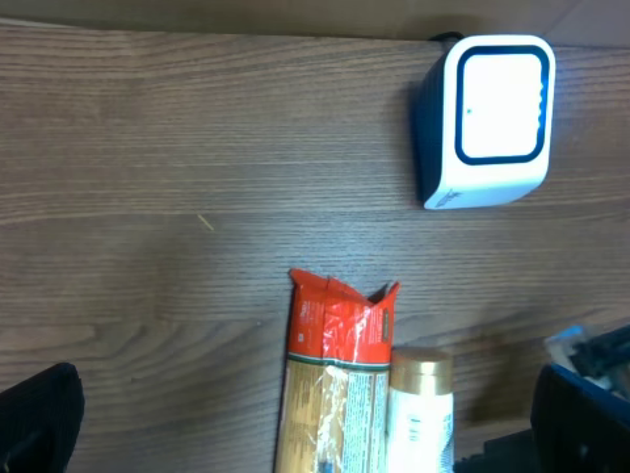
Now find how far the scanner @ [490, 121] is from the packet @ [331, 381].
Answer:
9.0 inches.
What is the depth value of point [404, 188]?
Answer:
15.2 inches.
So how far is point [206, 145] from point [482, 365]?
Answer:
12.1 inches.
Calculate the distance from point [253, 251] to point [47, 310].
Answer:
6.7 inches.
